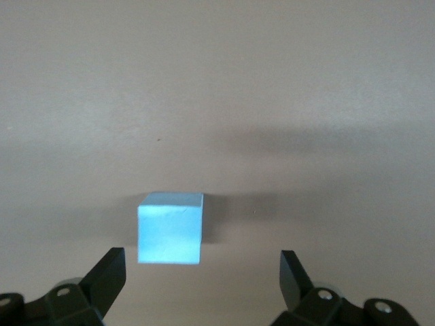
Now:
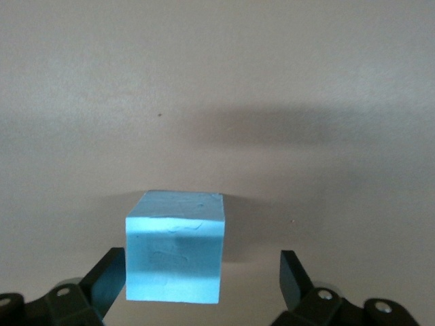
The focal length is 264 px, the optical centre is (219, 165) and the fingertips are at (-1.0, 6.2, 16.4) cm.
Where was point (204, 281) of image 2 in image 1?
[189, 247]
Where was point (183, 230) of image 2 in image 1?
[175, 213]
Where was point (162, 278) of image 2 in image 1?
[162, 246]
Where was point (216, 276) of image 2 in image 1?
[197, 244]
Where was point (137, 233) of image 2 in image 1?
[146, 216]
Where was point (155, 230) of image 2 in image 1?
[157, 213]
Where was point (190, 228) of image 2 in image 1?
[180, 211]
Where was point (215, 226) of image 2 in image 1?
[195, 210]
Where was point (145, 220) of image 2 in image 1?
[150, 207]
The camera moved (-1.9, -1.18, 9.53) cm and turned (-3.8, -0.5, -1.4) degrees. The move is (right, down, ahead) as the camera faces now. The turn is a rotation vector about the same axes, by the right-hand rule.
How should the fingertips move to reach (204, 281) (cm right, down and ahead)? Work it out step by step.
In image 1: (189, 247)
Lens distortion: small
Without the rotation = (189, 247) rotated by (3.8, 0.5, 1.4) degrees = (190, 227)
Parallax in y = 227 - 281 = -54 px
Pixels from centre = 227 - 165 = 62 px
Depth = (focal length · move down - pixels from centre · move ahead) / parallax = (264 · (-1.18) - 62 · 9.53) / (-54) = (-311.52 - 590.86) / (-54) = -902.38 / (-54) = 16.7 cm
Right of the camera = (x - centre x) · depth / focal length = (204 - 219) · 16.7 / 264 = -0.9 cm
Down from the camera = (y - centre y) · depth / focal length = (281 - 165) · 16.7 / 264 = 7.3 cm
Offset = (right, down, depth) - fingertips = (-0.9, 7.3, 16.7) - (-1.0, 6.2, 16.4) = (0.1, 1.1, 0.3) cm
Between the fingers? maybe
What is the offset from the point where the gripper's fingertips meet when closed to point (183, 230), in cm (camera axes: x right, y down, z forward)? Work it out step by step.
In image 1: (175, 213)
Lens distortion: small
Without the rotation = (175, 213) rotated by (3.8, 0.5, 1.4) degrees = (177, 194)
Parallax in y = 194 - 230 = -36 px
Pixels from centre = 194 - 165 = 29 px
Depth = (focal length · move down - pixels from centre · move ahead) / parallax = (264 · (-1.18) - 29 · 9.53) / (-36) = (-311.52 - 276.37) / (-36) = -587.89 / (-36) = 16.3 cm
Right of the camera = (x - centre x) · depth / focal length = (183 - 219) · 16.3 / 264 = -2.2 cm
Down from the camera = (y - centre y) · depth / focal length = (230 - 165) · 16.3 / 264 = 4.0 cm
Offset = (right, down, depth) - fingertips = (-2.2, 4.0, 16.3) - (-1.0, 6.2, 16.4) = (-1.2, -2.2, -0.1) cm
Between the fingers? no
